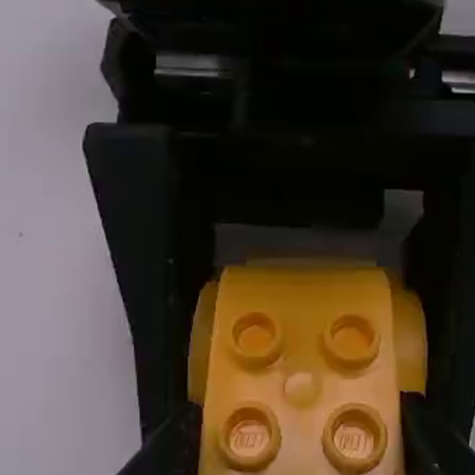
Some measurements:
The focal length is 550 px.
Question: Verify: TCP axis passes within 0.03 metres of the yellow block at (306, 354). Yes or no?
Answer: Yes

